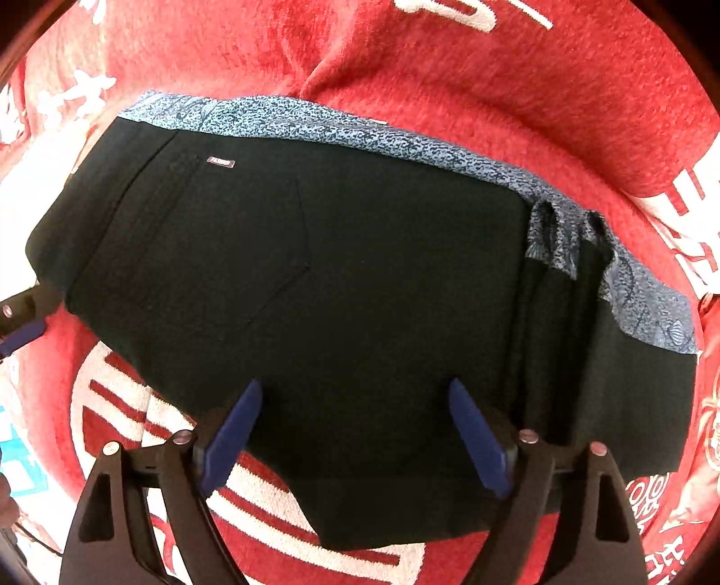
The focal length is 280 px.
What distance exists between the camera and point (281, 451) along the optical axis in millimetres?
113

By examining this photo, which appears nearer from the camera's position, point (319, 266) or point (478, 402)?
point (478, 402)

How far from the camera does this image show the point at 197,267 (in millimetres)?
130

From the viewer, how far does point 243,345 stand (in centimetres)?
12.2

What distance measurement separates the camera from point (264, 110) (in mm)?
150

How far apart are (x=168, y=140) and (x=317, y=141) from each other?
0.128 meters

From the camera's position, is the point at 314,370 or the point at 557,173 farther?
the point at 557,173

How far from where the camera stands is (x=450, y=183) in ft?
0.470

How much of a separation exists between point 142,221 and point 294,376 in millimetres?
141

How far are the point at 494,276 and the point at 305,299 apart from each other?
0.319 feet

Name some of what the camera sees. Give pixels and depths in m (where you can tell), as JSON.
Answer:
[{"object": "red blanket", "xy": [518, 90]}, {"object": "blue speckled waistband", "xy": [360, 135], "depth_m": 0.144}, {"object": "black pants", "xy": [342, 288], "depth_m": 0.130}]

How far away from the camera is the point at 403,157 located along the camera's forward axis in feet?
0.479

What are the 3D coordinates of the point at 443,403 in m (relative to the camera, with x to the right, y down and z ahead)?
(0.041, 0.045, 0.117)

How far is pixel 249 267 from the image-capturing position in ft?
0.429

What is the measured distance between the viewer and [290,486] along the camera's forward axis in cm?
11.2

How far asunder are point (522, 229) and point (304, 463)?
0.563 ft

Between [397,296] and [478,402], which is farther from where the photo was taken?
[397,296]

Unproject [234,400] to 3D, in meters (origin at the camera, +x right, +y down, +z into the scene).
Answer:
(-0.044, 0.036, 0.092)
